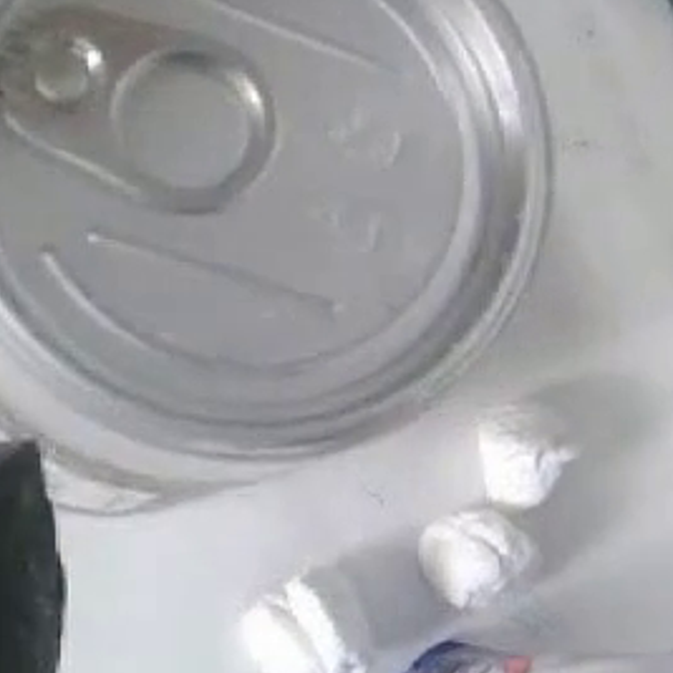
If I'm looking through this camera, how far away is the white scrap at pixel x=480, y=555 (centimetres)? Approx. 25 cm
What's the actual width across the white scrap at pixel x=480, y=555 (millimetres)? Approx. 21 mm
